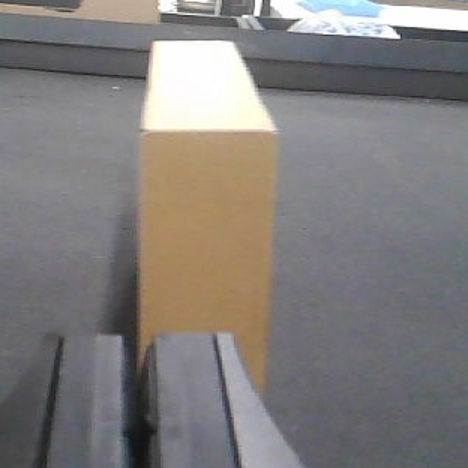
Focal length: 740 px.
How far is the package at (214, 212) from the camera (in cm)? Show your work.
True size ≈ 5.4 cm
Edge pixels: (138, 209), (274, 216)
Size in the image = sqrt((274 - 138)^2 + (216 - 209)^2) = 136 px
Depth = focal length * true size / size in the image = 740 * 5.4 / 136 = 29.4 cm
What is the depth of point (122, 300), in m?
0.463
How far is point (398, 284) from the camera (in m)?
0.513
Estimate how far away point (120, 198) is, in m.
0.622
